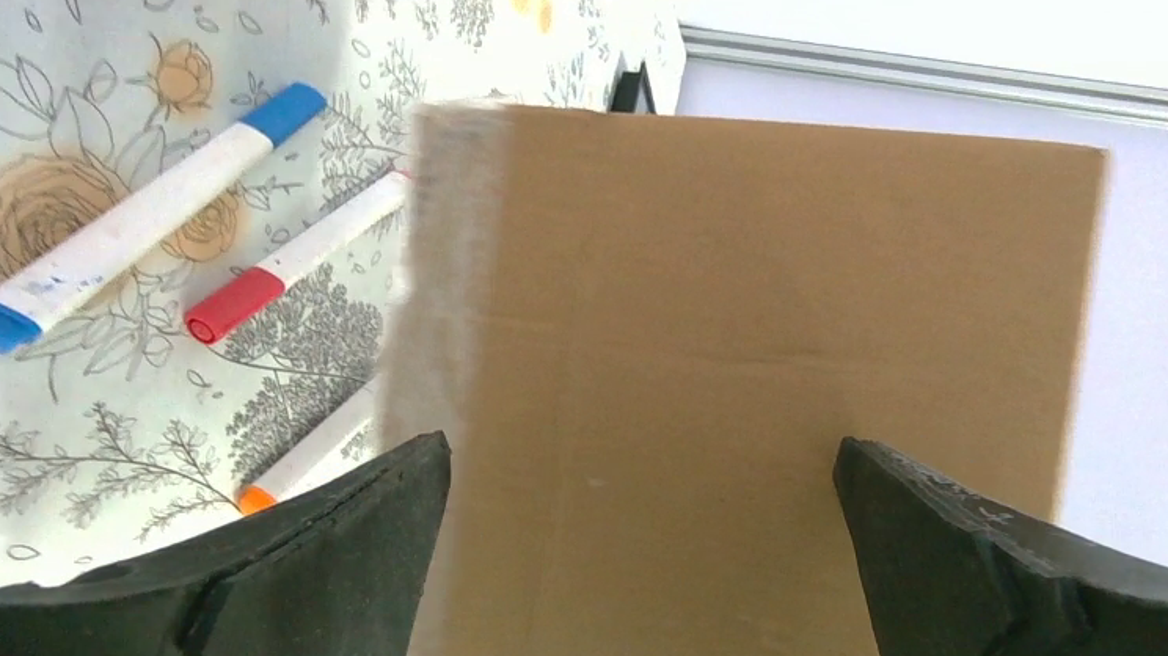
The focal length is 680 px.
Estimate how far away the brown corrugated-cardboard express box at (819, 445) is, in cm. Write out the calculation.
True size ≈ 15.3 cm
Edge pixels: (382, 418), (1062, 461)
Apparent size = √((1062 − 382)² + (461 − 418)²) = 681 px
Distance from the camera = focal length × true size / apparent size = 680 × 15.3 / 681 = 15.3 cm
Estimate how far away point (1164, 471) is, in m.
0.769
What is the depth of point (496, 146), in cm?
15.7
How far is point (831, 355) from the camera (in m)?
0.149
